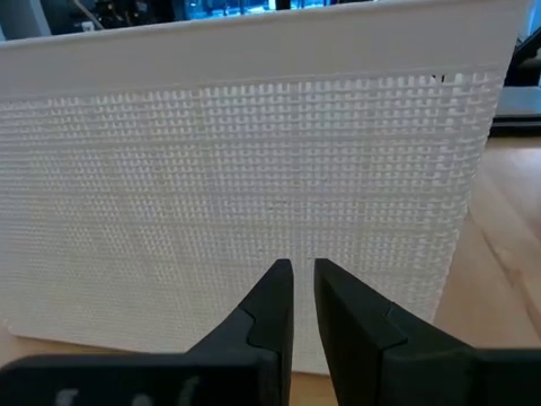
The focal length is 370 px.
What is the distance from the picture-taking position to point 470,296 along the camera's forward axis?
0.987ft

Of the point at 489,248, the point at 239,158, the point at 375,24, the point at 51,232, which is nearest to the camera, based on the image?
the point at 375,24

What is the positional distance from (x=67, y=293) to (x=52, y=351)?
0.239 ft

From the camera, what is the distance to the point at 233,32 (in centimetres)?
13.8

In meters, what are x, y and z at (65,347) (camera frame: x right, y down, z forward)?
(-0.166, 0.117, 0.289)

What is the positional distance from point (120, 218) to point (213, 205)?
2.30 inches

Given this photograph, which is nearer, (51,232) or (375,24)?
(375,24)

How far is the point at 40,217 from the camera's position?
0.21 metres

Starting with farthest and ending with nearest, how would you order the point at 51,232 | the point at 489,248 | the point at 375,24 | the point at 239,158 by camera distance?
the point at 489,248, the point at 51,232, the point at 239,158, the point at 375,24

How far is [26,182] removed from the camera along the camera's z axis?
202 millimetres

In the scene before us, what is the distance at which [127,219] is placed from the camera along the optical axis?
0.663 feet

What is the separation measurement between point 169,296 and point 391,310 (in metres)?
0.18

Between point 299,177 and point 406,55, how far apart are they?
6.5 cm

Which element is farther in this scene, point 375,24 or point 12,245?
point 12,245

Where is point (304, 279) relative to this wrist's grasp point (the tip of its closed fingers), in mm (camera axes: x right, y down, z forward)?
(10, 21, 90)

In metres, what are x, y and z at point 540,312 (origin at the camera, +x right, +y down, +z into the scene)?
(0.206, 0.084, 0.278)

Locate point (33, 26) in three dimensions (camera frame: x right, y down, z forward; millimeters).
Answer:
(-2819, -2094, 4275)

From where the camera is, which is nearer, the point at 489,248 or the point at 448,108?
the point at 448,108

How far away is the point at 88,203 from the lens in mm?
202

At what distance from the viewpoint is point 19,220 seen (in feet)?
0.72

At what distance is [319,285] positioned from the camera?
9.6cm

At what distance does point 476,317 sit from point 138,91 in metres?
0.28

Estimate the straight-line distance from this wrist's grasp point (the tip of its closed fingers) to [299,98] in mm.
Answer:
73

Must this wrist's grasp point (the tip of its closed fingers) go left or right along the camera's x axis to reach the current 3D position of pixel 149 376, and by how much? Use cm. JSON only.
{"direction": "left", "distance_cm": 2.0}

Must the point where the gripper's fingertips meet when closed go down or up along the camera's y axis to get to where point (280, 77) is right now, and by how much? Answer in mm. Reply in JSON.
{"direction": "up", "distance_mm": 70}

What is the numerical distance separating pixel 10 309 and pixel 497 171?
1.909ft

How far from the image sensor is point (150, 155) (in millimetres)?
176
